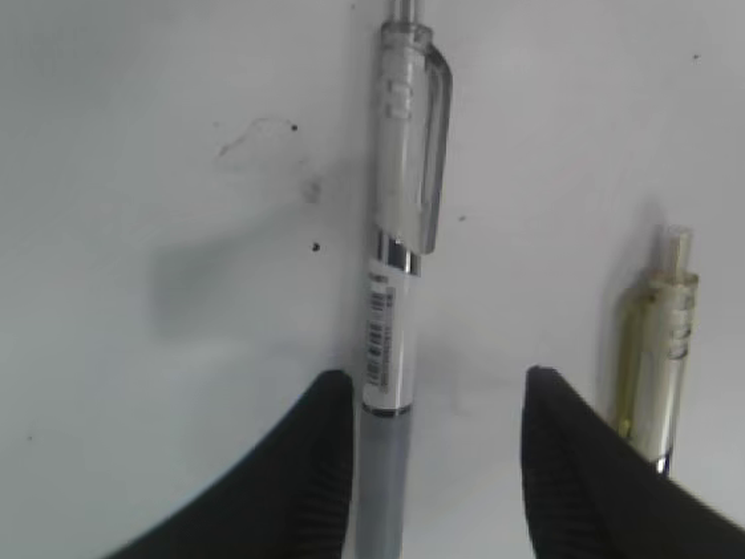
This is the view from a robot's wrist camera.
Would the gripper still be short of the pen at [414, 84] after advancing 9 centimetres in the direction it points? No
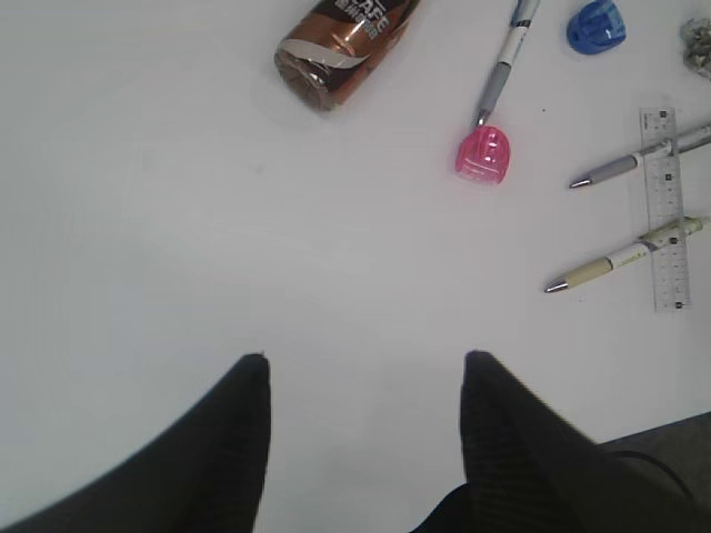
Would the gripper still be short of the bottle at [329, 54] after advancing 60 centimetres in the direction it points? No
